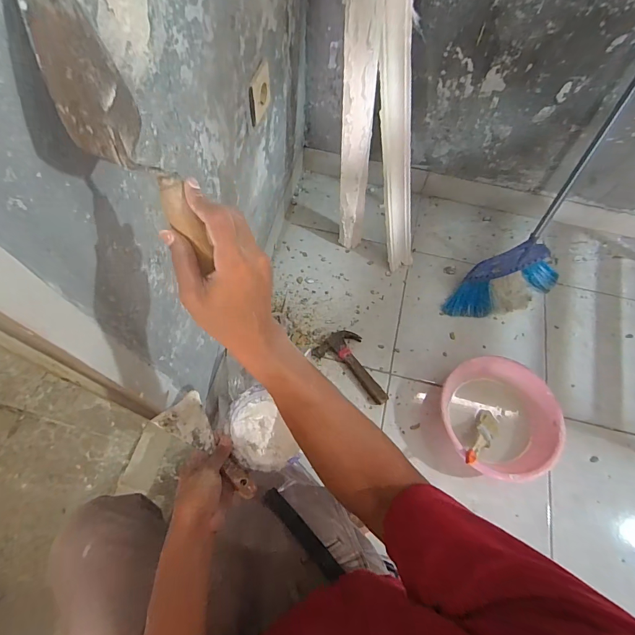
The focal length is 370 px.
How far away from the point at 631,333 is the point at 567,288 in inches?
7.95

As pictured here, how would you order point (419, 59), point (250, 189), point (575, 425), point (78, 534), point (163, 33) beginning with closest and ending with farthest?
point (163, 33), point (78, 534), point (250, 189), point (419, 59), point (575, 425)

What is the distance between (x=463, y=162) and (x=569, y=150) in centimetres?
26.0

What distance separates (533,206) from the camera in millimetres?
1152

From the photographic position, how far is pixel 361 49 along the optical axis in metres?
0.713

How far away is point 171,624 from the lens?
0.398 meters

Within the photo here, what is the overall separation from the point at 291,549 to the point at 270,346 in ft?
1.234

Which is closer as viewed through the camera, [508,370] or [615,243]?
[508,370]

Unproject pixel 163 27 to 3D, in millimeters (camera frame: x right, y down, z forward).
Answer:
(-160, -301, 383)

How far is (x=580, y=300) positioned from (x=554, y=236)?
0.229 metres

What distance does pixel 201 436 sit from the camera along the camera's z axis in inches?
21.40

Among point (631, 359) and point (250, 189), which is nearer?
point (250, 189)

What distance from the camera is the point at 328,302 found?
1050 mm

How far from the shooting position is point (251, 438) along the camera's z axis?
0.581m

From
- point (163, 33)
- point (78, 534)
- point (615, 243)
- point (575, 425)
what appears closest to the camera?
point (163, 33)

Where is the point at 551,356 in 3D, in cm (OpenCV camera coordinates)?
(64.6, 10.8, 101.5)

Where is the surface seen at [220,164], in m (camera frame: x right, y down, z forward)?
(-0.160, -0.251, 0.606)

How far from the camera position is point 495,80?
874 mm

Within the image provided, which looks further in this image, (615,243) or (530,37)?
(615,243)

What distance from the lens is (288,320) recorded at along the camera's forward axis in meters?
1.018

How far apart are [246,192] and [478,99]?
639 mm

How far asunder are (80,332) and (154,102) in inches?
10.08

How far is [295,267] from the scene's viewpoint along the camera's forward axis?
3.602ft
